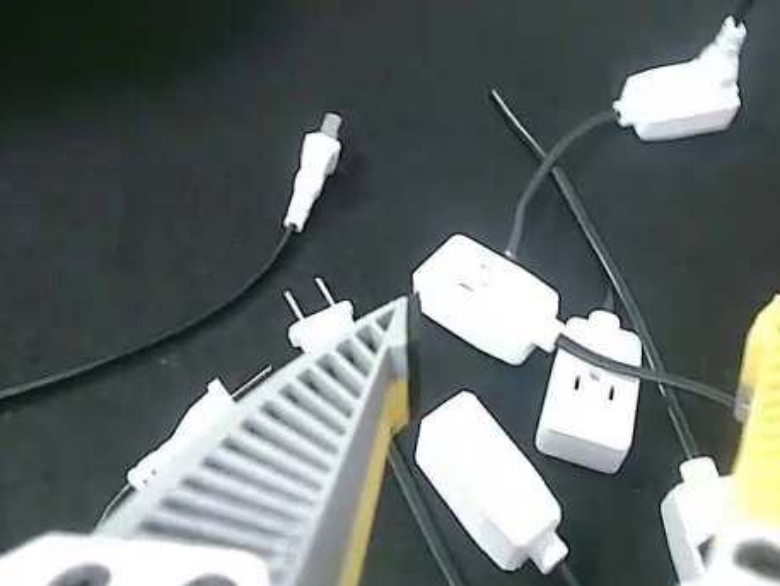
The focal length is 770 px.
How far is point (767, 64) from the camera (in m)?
0.39
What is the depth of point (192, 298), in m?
0.28
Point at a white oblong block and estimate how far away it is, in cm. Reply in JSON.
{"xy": [492, 479], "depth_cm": 23.4}
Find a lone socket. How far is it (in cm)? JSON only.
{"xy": [681, 99], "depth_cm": 35.2}
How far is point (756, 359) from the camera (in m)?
0.10
